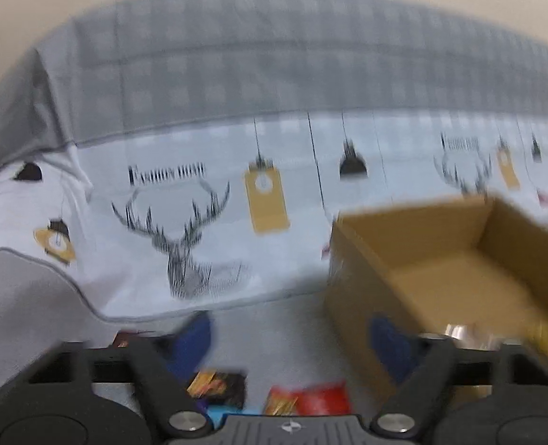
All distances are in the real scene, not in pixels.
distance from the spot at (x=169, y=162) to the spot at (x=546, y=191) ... 927 mm
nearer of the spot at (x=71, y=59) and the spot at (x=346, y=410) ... The spot at (x=346, y=410)
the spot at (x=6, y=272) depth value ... 258 mm
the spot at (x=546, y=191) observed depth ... 750 mm
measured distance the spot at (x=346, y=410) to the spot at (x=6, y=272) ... 356 mm
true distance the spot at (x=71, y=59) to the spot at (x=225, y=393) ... 548 mm
